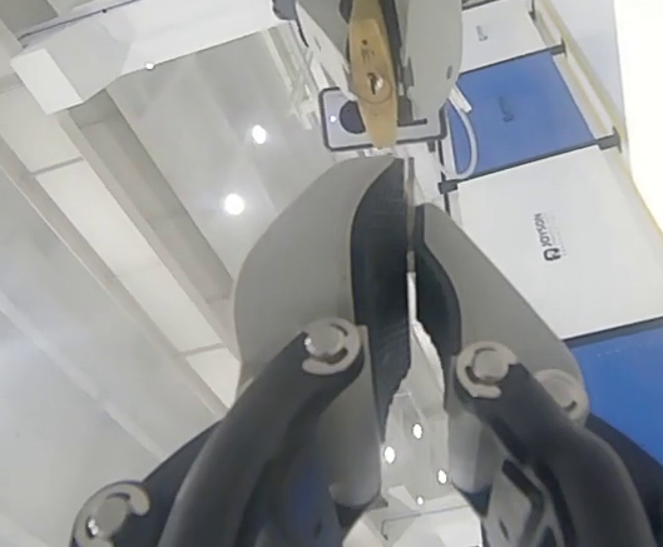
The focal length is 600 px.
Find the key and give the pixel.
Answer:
(411, 217)

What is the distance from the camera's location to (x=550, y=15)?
4.435 metres

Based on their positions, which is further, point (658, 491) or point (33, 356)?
point (33, 356)

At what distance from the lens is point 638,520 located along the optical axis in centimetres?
6.9

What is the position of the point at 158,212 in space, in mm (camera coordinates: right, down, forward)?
(-1144, -417, 4192)

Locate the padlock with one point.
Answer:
(371, 70)

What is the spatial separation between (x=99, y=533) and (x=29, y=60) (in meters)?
3.669

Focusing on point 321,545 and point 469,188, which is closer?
point 321,545

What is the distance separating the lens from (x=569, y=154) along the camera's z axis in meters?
3.578

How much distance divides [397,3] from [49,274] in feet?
12.499

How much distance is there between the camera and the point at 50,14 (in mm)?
3894

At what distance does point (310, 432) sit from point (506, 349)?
3.2cm

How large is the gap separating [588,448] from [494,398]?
0.014 m

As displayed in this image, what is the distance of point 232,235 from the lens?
4.823 metres

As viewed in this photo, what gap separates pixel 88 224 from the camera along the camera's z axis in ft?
12.388

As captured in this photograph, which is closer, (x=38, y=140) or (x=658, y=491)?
(x=658, y=491)

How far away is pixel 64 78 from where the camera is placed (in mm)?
3263

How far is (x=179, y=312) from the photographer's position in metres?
4.114

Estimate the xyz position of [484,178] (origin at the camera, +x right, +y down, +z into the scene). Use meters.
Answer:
(0.970, -0.605, 3.719)
